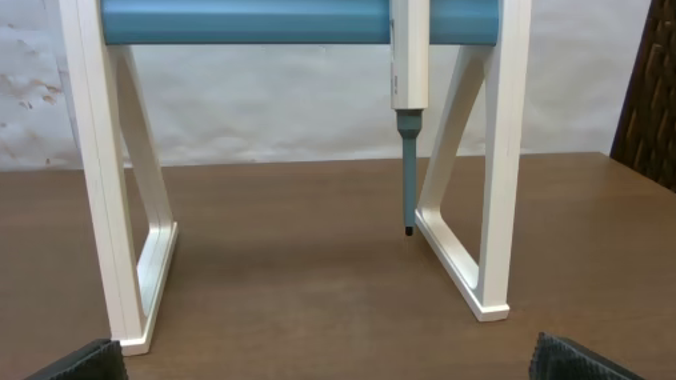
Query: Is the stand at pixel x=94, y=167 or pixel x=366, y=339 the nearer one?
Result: The stand at pixel x=94, y=167
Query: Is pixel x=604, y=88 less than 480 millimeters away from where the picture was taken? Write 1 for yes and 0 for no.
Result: 0
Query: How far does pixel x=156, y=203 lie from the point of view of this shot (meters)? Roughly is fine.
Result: 0.42 meters
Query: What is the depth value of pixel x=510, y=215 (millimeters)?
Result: 354 millimeters
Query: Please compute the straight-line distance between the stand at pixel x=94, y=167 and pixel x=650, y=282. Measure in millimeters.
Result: 484 millimeters
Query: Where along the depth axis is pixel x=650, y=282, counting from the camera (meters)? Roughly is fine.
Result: 0.42 meters
